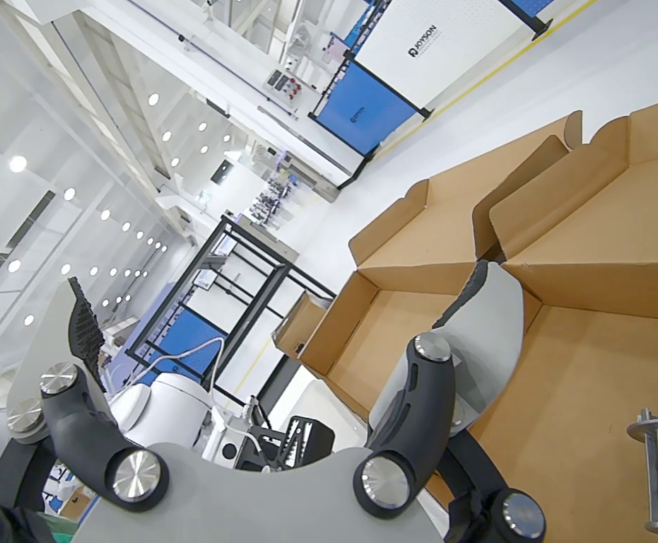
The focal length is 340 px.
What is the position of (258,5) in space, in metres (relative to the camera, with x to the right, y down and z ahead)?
(-0.946, -3.590, 4.168)

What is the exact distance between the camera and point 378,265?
2.053 feet

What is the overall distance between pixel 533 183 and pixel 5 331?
19.495 ft

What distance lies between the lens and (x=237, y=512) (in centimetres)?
5.7

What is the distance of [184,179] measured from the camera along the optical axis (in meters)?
4.792

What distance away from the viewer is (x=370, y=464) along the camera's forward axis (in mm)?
65

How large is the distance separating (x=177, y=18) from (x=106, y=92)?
1.601 m

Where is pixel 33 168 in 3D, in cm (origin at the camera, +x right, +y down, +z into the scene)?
(-319.2, -109.3, 310.0)

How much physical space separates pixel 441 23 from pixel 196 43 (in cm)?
224.6

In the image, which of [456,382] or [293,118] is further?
[293,118]

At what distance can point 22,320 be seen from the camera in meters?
4.092

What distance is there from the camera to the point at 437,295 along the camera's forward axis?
54.9cm

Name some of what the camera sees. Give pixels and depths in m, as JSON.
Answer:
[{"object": "box", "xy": [615, 379], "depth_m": 0.286}]

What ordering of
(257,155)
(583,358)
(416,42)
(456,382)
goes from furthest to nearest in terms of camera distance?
1. (257,155)
2. (416,42)
3. (583,358)
4. (456,382)

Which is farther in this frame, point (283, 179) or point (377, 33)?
point (283, 179)

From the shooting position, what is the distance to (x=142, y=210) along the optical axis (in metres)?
4.951

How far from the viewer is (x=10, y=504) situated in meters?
0.057

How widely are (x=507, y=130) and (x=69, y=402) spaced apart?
2607 mm
